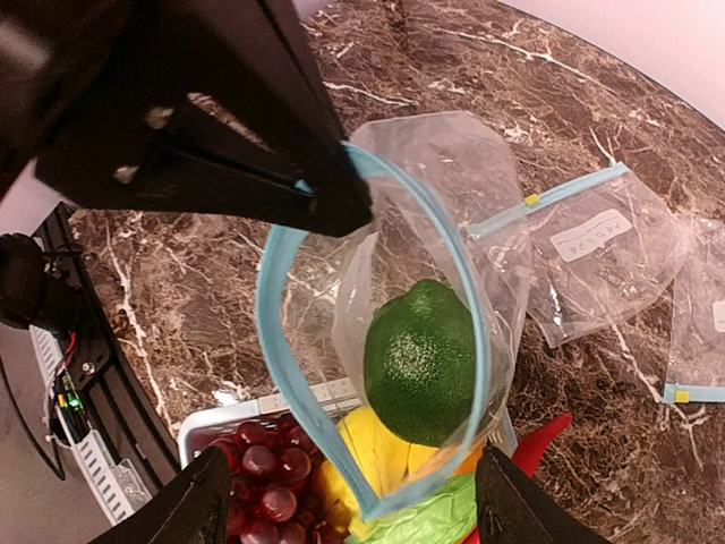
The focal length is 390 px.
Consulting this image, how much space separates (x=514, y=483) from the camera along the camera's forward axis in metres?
0.071

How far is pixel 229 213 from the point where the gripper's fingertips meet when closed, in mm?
75

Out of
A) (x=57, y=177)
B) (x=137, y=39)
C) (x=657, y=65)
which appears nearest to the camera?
(x=137, y=39)

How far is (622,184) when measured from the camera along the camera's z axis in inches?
12.53

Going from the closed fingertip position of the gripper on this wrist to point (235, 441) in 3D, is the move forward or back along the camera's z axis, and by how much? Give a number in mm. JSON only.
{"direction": "forward", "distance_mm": 113}

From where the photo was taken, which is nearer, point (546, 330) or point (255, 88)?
point (255, 88)

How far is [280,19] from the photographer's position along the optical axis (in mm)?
68

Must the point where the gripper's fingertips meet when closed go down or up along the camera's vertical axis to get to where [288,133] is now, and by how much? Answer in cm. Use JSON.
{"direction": "up", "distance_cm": 8.0}

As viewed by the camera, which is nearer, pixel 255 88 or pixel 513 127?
pixel 255 88

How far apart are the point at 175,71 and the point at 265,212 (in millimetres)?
51

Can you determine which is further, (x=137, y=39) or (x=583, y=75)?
(x=583, y=75)

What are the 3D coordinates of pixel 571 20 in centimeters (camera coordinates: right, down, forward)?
(32.6, -37.4, 42.9)

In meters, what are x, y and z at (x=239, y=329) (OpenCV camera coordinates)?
(-0.103, 0.051, 0.344)

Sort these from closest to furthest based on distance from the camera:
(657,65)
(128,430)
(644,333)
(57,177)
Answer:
(57,177), (644,333), (128,430), (657,65)

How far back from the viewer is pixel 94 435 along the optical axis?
1.065 ft

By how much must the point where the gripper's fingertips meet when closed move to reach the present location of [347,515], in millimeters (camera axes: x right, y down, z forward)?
(-3, 91, 106)

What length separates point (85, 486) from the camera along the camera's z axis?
305mm

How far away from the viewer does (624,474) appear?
0.231 meters

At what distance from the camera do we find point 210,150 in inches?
3.74

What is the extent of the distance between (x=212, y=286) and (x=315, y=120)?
1.055 ft

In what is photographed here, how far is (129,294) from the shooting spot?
0.386 meters

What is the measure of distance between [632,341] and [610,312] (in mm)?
35

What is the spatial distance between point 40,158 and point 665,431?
1.329 ft

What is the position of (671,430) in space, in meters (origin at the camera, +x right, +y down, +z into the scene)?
(0.271, 0.133, 0.233)

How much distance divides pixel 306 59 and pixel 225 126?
1.40 inches

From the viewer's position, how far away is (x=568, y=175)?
0.342m

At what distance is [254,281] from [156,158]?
11.13 inches
